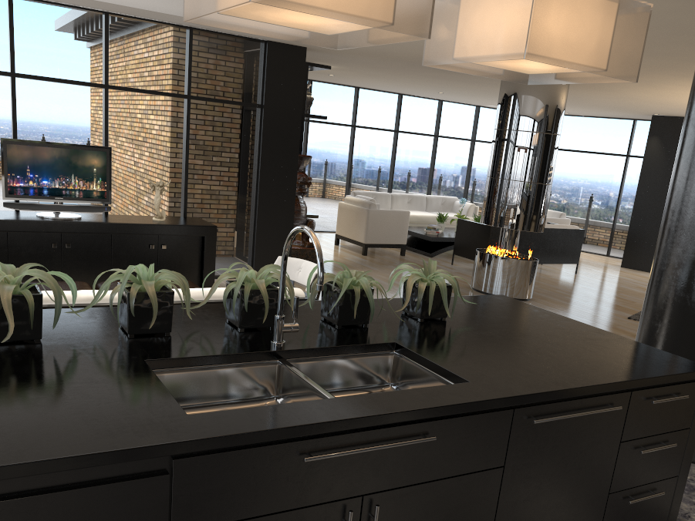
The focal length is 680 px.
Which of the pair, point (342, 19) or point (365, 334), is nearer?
point (342, 19)

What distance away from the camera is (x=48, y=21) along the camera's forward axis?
6.94m

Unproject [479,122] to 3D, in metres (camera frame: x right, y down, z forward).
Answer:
(2.80, -2.90, 14.78)

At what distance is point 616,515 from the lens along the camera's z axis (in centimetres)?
238

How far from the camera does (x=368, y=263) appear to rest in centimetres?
1039

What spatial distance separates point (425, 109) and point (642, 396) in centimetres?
1226

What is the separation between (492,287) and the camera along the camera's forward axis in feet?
28.9

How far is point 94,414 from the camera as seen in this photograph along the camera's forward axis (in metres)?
1.58

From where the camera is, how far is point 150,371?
6.21ft

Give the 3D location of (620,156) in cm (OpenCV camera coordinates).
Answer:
(547, -208, 1383)

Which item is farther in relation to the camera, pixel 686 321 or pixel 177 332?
pixel 686 321

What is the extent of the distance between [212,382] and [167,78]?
6.14 metres

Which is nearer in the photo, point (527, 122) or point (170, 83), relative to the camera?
point (170, 83)

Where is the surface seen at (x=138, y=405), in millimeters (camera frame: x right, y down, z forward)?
(-514, 355, 1657)

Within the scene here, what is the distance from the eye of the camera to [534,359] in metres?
2.38

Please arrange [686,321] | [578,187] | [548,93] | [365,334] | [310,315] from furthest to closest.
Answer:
[578,187], [548,93], [686,321], [310,315], [365,334]

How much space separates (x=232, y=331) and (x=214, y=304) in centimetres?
38

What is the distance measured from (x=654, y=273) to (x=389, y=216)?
7.43m

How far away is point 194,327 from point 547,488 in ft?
4.28

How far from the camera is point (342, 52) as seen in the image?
8262 mm

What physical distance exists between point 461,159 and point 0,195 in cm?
985

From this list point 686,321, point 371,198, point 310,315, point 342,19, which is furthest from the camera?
point 371,198

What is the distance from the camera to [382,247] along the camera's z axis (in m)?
11.2
